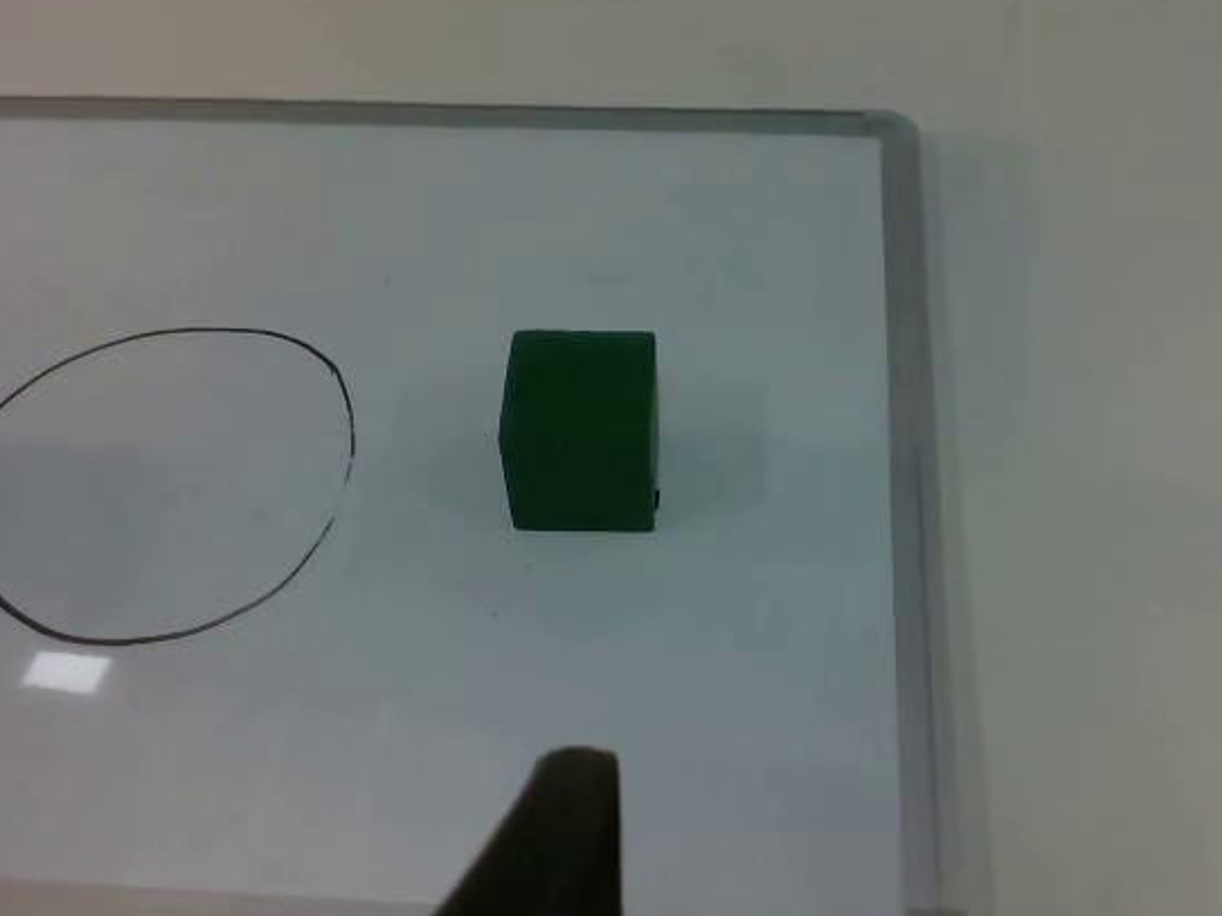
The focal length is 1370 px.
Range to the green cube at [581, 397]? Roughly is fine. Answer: The camera is 0.44 m from the green cube at [581, 397].
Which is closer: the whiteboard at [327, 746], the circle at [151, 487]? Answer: Should be the whiteboard.
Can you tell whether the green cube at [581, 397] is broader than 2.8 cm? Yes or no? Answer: Yes.
